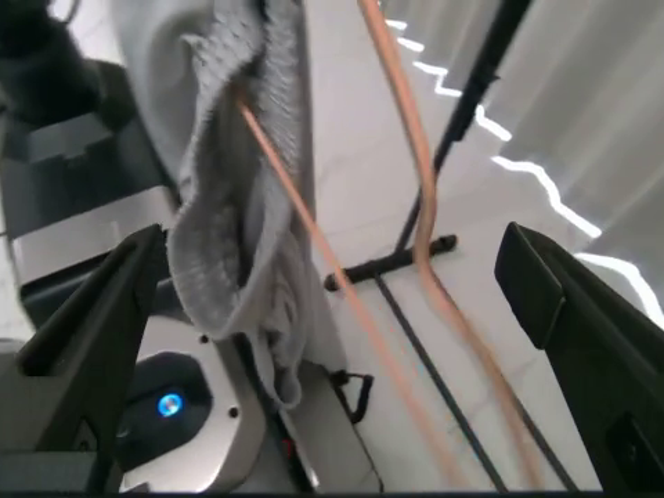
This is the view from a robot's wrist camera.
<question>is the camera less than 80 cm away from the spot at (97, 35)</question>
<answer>no</answer>
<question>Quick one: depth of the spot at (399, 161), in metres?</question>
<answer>Estimated at 1.474 m.</answer>
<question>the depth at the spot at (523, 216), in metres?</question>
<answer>Maybe 1.394 m.</answer>
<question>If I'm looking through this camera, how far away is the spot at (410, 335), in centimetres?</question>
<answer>Its depth is about 112.7 cm.</answer>
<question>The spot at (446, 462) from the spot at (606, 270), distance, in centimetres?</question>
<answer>Close to 74.5 cm.</answer>
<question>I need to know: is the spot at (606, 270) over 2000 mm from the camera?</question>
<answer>no</answer>
